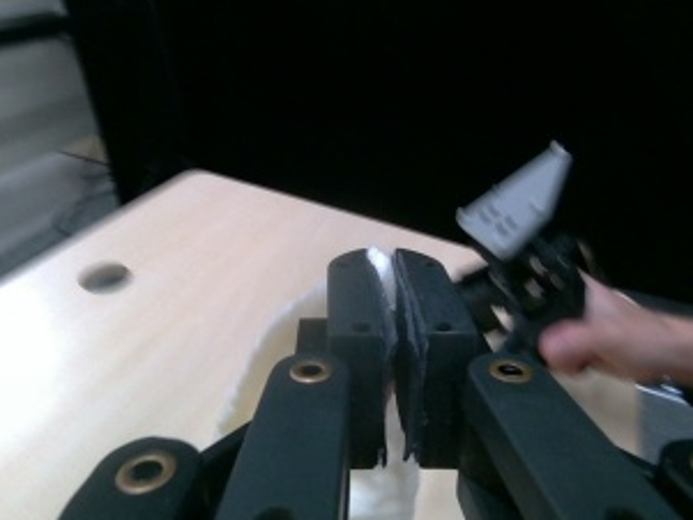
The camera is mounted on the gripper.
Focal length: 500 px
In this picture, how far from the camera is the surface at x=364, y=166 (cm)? 123 cm
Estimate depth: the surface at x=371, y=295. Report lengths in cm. 8 cm
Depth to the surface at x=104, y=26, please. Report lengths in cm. 125 cm
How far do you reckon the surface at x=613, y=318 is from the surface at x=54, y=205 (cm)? 190 cm
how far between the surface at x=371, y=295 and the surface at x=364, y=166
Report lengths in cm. 117 cm
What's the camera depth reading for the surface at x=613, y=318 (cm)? 34 cm
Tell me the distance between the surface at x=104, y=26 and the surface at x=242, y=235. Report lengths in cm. 102 cm
